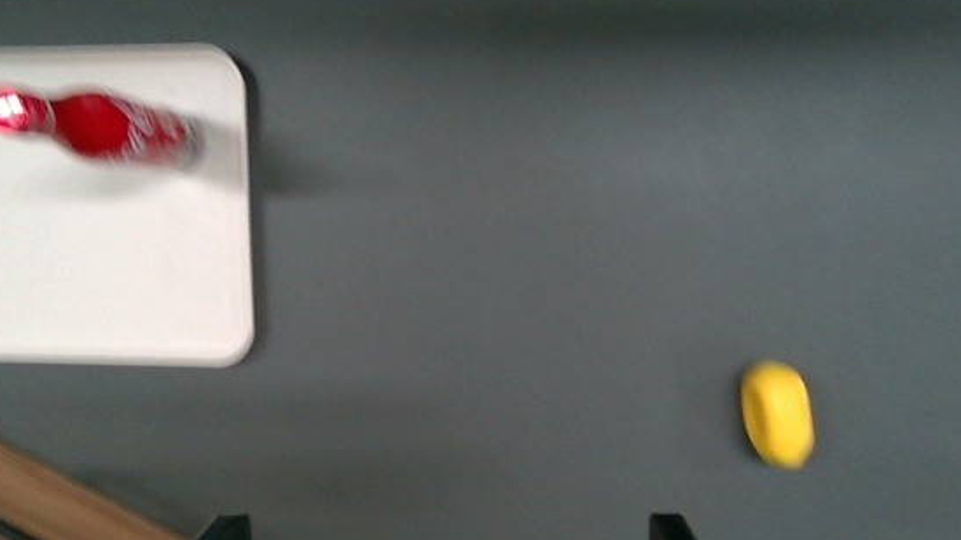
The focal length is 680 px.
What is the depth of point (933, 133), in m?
0.545
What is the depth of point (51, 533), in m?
0.533
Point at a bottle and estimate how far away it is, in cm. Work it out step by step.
Location: (105, 128)
Endpoints: (86, 158), (99, 93)
Span in pixels = sqrt((99 - 86)**2 + (158 - 93)**2) = 66 px
True span ~ 4.5 cm
Depth = focal length * true span / span in pixels = 680 * 4.5 / 66 = 46.4 cm
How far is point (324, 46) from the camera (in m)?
0.563
